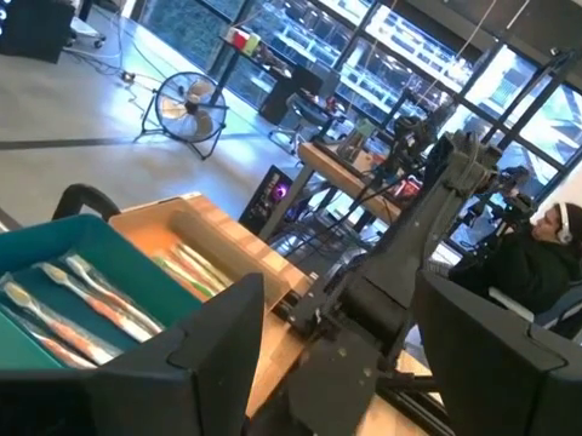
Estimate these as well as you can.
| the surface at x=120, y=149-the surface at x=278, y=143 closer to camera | the surface at x=120, y=149 |
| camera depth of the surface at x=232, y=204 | 2.93 m |
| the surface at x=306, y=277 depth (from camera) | 0.85 m |
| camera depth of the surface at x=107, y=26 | 4.46 m |
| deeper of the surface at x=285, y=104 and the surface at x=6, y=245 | the surface at x=285, y=104 |
